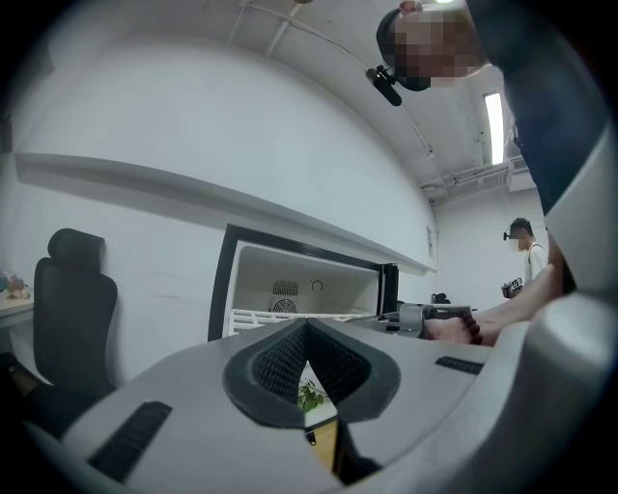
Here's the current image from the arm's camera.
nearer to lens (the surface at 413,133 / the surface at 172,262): surface at 172,262
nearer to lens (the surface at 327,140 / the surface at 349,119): surface at 327,140
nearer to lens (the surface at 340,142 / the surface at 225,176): surface at 225,176
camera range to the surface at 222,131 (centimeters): 56.4
